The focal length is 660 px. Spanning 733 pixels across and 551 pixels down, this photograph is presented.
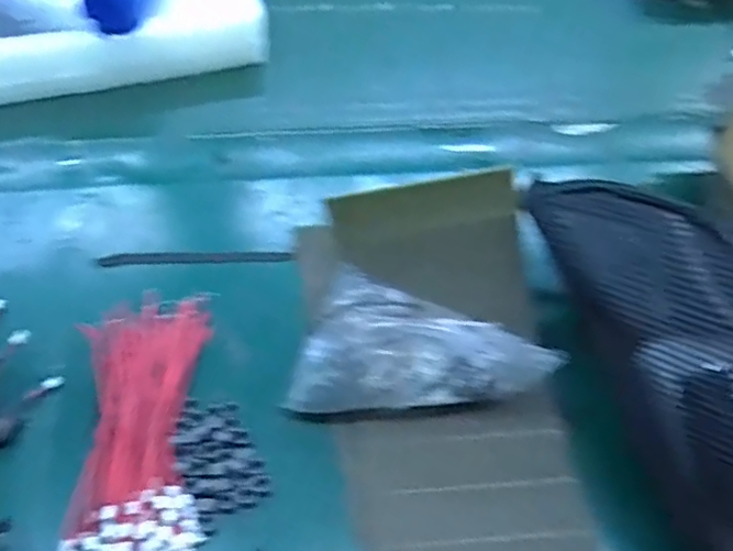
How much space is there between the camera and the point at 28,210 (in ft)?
1.507

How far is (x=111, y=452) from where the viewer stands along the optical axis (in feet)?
1.154

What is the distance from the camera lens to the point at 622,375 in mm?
404

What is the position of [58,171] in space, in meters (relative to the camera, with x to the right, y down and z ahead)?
(-0.233, -0.076, 0.484)

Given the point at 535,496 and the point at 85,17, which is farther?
the point at 85,17

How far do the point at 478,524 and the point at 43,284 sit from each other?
317mm

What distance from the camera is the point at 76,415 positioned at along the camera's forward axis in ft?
1.217

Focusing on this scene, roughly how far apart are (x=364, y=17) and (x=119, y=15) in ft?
0.769

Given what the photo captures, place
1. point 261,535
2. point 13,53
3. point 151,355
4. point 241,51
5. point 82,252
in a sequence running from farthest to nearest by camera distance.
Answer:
point 241,51 → point 13,53 → point 82,252 → point 151,355 → point 261,535

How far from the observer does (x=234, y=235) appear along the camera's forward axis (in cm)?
47.7

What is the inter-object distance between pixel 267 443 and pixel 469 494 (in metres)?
0.120

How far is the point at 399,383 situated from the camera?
1.241 ft

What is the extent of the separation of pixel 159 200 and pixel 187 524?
25.1 cm

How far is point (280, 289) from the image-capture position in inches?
17.65

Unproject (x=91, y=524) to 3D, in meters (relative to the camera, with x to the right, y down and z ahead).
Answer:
(-0.149, 0.135, 0.329)

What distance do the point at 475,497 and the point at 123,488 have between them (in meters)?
0.198

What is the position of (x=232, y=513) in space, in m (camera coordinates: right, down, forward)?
(-0.075, 0.133, 0.347)

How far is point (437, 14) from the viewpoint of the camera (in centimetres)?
67.0

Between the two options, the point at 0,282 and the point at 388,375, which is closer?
the point at 388,375

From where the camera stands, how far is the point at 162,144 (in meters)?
0.527

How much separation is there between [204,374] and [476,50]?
1.417 ft

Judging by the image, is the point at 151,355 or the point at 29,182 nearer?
the point at 151,355

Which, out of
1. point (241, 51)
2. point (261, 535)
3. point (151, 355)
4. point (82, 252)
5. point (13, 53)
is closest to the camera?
point (261, 535)
